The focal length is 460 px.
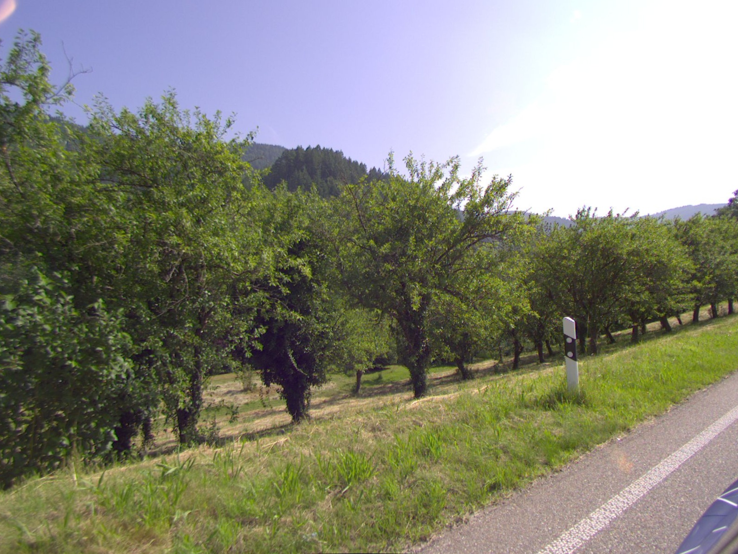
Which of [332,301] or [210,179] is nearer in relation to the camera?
[210,179]

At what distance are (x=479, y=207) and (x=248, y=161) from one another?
4.51 meters

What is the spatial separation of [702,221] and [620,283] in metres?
11.1

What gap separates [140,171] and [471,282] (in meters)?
6.75

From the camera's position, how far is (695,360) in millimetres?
8049

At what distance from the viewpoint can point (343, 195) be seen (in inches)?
410

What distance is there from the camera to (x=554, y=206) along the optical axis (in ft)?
30.2

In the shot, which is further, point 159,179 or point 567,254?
point 567,254

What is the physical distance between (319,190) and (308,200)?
397mm

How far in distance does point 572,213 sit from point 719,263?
37.7ft

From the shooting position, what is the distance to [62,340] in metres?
5.24

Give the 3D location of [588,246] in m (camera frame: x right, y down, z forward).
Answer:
(7.67, -1.03, 16.04)

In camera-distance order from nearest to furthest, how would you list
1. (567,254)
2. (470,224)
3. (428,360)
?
(470,224) → (567,254) → (428,360)

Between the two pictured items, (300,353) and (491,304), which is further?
(300,353)

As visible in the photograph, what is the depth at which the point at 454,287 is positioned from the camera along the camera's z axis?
917cm

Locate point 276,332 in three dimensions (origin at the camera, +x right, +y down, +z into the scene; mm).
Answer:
(-2750, 1599, 13621)

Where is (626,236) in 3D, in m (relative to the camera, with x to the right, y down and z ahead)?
(9.53, -1.46, 17.03)

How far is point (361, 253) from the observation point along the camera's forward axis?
10.6 m

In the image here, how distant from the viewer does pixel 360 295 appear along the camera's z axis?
10000 millimetres

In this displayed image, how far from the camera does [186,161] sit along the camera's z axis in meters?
7.75

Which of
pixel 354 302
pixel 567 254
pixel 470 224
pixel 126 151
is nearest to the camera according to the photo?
pixel 126 151

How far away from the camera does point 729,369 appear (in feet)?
25.1

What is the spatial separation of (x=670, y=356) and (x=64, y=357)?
378 inches
